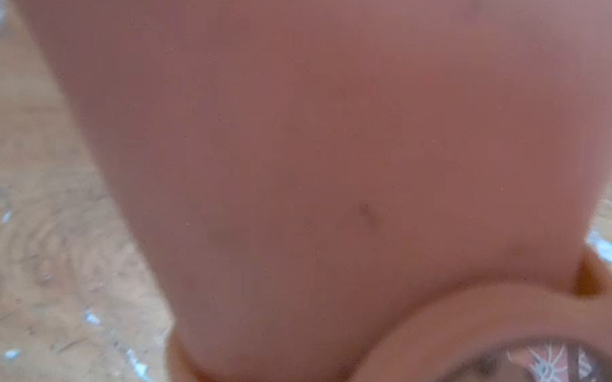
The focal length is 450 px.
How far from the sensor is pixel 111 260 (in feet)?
0.431

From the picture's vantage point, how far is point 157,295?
13.4 cm

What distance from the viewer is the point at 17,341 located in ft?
0.463

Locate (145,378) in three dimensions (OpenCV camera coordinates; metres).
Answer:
(-0.042, 0.048, 0.142)

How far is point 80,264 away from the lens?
13.3 cm

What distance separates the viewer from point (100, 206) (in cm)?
12.6

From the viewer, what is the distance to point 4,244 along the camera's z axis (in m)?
0.132

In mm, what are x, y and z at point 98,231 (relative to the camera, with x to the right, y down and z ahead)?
(-49, 9, 129)

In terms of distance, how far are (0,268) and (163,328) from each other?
4.0cm

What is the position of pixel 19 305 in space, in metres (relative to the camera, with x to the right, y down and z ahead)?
(-0.070, 0.027, 0.138)

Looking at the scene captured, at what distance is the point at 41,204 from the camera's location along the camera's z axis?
0.420 ft

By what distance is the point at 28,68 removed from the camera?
11.7 cm

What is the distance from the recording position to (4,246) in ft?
0.435
